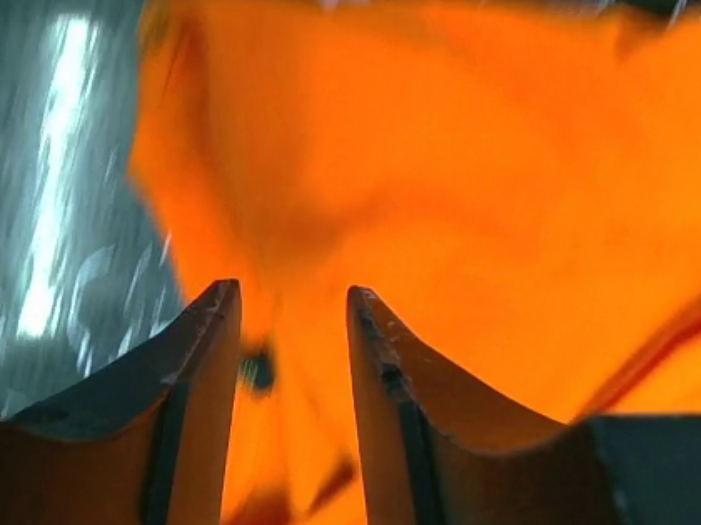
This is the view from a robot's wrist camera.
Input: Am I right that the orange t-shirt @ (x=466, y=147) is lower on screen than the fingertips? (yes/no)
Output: no
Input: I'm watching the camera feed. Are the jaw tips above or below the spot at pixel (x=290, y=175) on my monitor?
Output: below
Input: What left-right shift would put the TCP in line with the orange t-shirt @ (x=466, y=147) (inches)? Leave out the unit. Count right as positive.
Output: 1.9
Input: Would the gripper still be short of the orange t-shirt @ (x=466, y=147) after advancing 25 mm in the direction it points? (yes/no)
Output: yes
